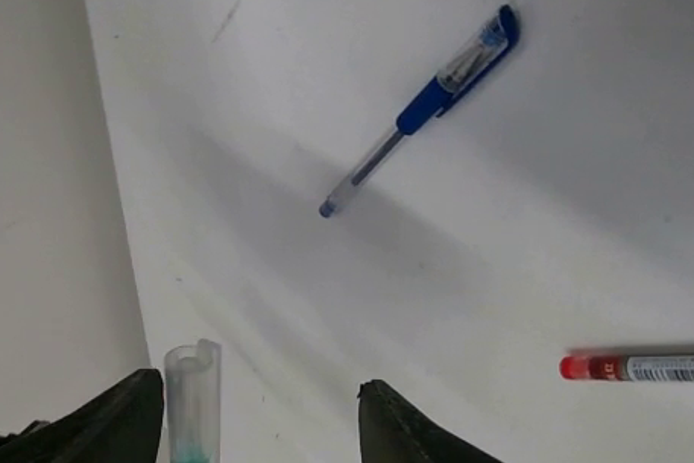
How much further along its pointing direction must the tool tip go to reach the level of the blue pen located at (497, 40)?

approx. 0.123 m

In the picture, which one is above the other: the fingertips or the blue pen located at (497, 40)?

the blue pen located at (497, 40)

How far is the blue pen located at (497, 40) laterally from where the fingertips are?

0.079 m to the right

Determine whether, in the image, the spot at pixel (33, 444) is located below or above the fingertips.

below

